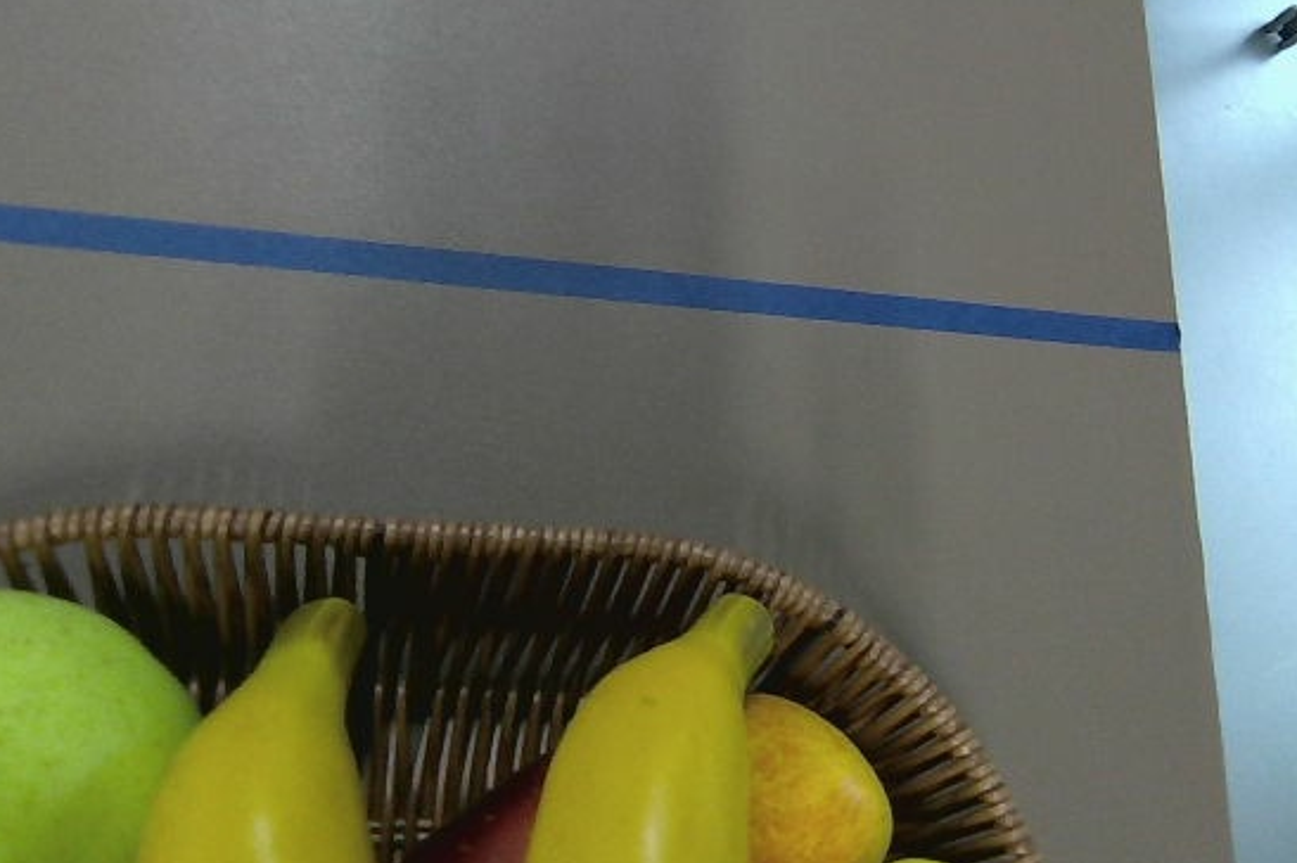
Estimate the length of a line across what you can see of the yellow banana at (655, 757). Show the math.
True size ≈ 3.4 cm
Endpoints: (557, 749), (748, 766)
Size in pixels = √((748 - 557)² + (766 - 749)²) = 192 px
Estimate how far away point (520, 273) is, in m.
0.298
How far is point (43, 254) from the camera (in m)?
0.268
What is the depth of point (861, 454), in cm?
30.9
